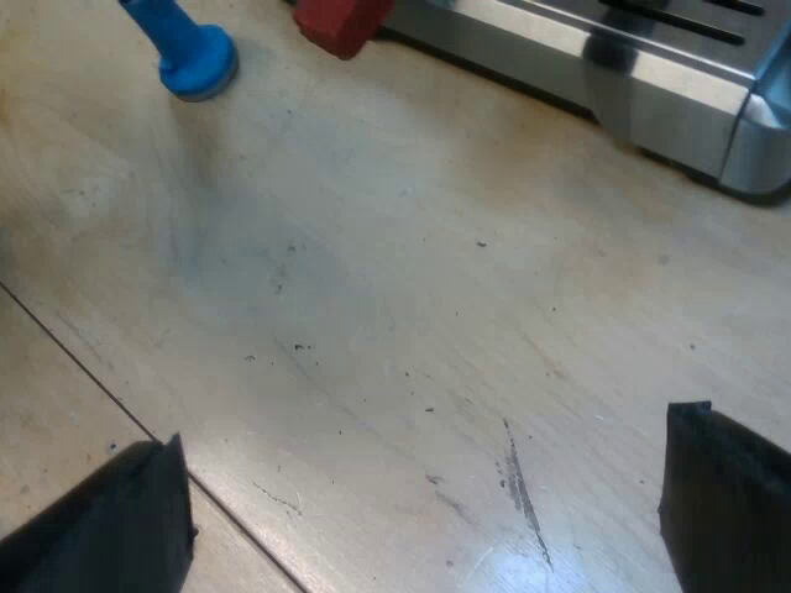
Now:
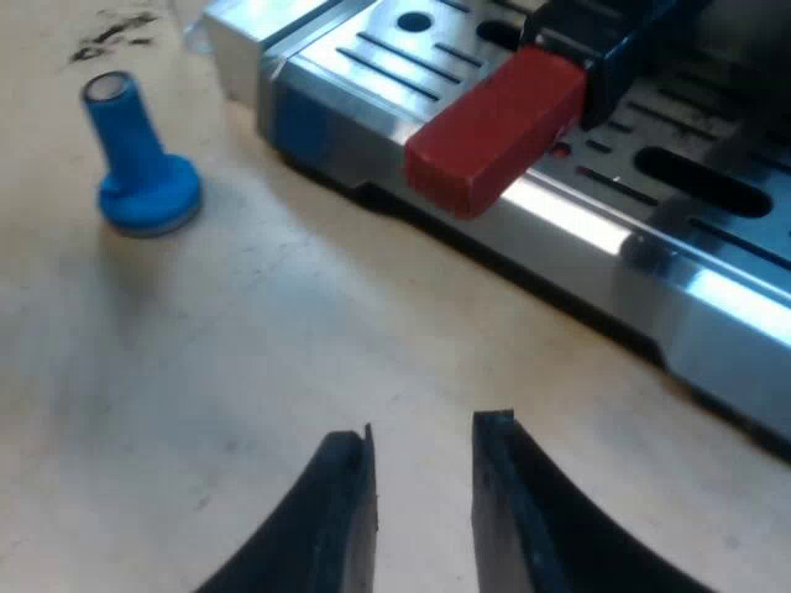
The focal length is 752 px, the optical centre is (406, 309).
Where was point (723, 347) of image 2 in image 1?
[639, 106]
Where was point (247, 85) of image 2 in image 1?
out of view
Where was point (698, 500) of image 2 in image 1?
[635, 231]
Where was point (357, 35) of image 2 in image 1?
out of view
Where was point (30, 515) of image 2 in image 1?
[169, 317]
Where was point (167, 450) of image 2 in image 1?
[249, 259]
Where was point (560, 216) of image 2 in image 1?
[504, 19]
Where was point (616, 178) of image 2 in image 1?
out of view
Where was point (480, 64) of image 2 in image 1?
out of view
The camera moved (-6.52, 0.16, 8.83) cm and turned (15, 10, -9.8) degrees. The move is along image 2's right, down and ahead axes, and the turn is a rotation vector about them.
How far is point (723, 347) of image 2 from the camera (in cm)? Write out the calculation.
Match in image 1: (639, 106)
Lens distortion: small
With the camera's turn undone = (639, 106) rotated by (-15, -10, 9.8) degrees = (509, 340)
Parallax in x = 509 - 723 = -214 px
Pixels from centre = 509 - 406 = 103 px
Depth = (focal length * move right - pixels from centre * move ahead) / parallax = (752 * (-6.52) - 103 * 8.83) / (-214) = (-4903.04 - 909.49) / (-214) = -5812.53 / (-214) = 27.2 cm
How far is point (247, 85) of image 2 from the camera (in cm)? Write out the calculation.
Match in image 1: out of view, so can't triangulate
Depth by eye ≈ 42.6 cm
